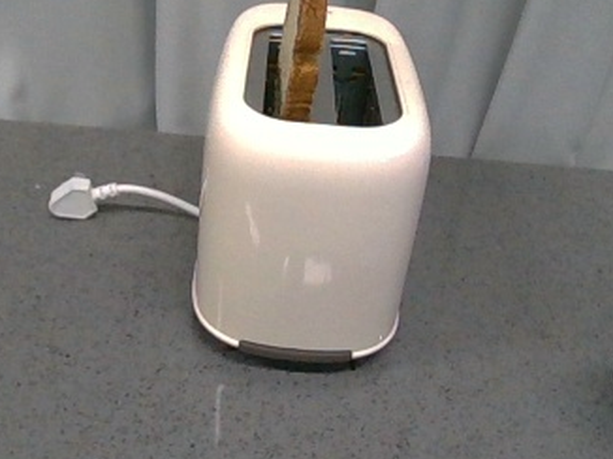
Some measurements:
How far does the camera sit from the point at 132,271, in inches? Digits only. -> 21.4
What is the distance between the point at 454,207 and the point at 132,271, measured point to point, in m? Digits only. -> 0.287
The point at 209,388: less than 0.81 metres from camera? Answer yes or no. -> Yes.
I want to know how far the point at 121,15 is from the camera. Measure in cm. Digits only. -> 66.5
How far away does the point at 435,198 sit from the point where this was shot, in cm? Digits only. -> 67.5
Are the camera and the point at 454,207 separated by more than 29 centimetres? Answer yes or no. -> Yes.
